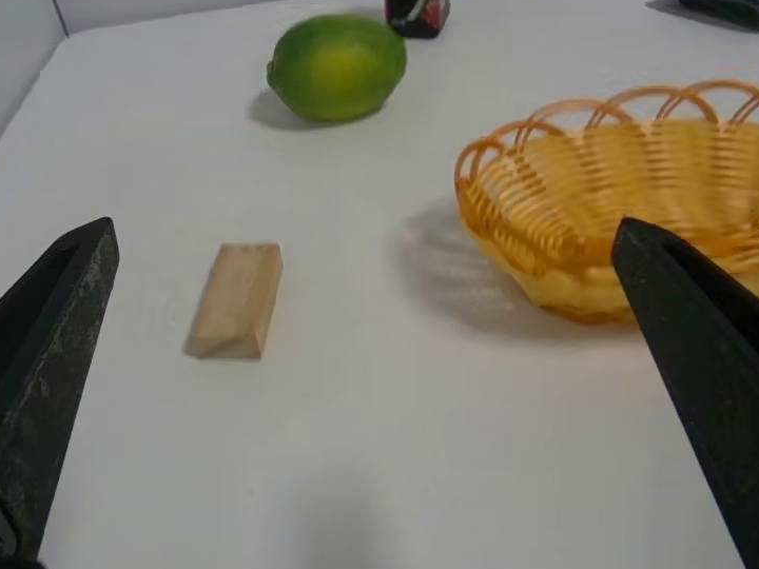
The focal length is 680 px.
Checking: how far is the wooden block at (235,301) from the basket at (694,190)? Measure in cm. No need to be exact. About 22 cm apart.
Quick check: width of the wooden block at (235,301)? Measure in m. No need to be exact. Approximately 0.03 m.
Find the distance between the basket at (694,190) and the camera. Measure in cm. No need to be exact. 32 cm.
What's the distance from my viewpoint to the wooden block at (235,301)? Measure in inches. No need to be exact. 12 in.
